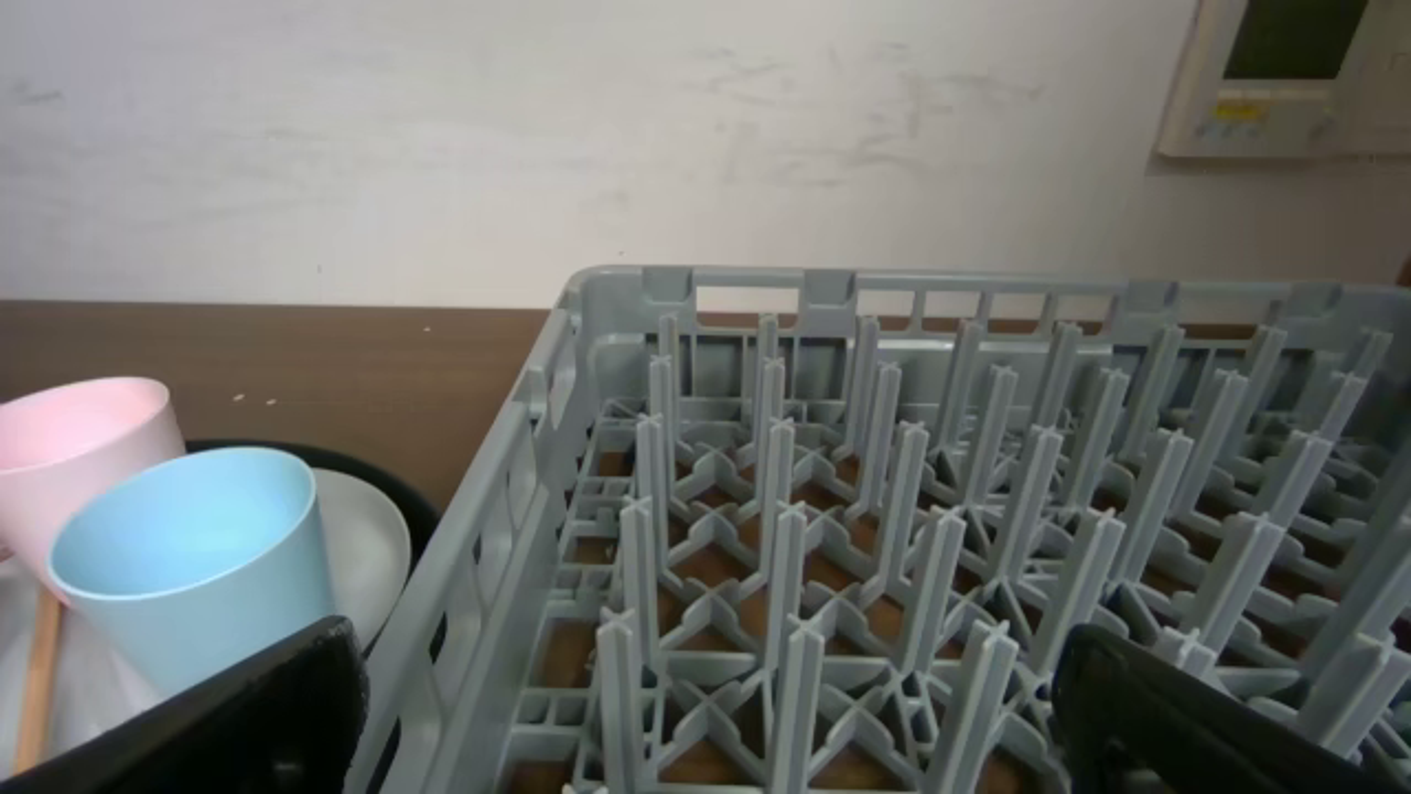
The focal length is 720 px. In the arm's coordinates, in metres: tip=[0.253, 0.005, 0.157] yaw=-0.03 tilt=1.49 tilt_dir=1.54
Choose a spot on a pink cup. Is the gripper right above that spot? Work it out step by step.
Pink cup: pixel (111, 409)
Spot straight below the gripper: below the image
Offset right in the image ~ -0.264 m
Offset up in the image ~ 0.204 m
Image right, in the arm's axes = (cos(yaw), sin(yaw)) = (cos(-0.03), sin(-0.03)) = (1.000, -0.030)
Image up, in the arm's axes = (-sin(yaw), cos(yaw)) = (0.030, 1.000)
Move = offset right * image right + offset up * image up = -0.264 * (1.000, -0.030) + 0.204 * (0.030, 1.000) = (-0.258, 0.212) m
New position = tip + move = (0.253, 0.005) + (-0.258, 0.212) = (-0.005, 0.217) m
Length of the move = sqrt((-0.258)**2 + 0.212**2) = 0.334 m
Lined up (within 0.02 m)? 0.334 >= 0.02, so no
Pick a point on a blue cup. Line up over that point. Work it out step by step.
Blue cup: pixel (188, 559)
Spot straight below the gripper: below the image
Offset right in the image ~ -0.197 m
Offset up in the image ~ 0.139 m
Image right, in the arm's axes = (cos(yaw), sin(yaw)) = (cos(-0.03), sin(-0.03)) = (1.000, -0.030)
Image up, in the arm's axes = (-sin(yaw), cos(yaw)) = (0.030, 1.000)
Move = offset right * image right + offset up * image up = -0.197 * (1.000, -0.030) + 0.139 * (0.030, 1.000) = (-0.193, 0.145) m
New position = tip + move = (0.253, 0.005) + (-0.193, 0.145) = (0.060, 0.150) m
Length of the move = sqrt((-0.193)**2 + 0.145**2) = 0.241 m
Lined up before moving (within 0.02 m)? 0.241 >= 0.02, so no
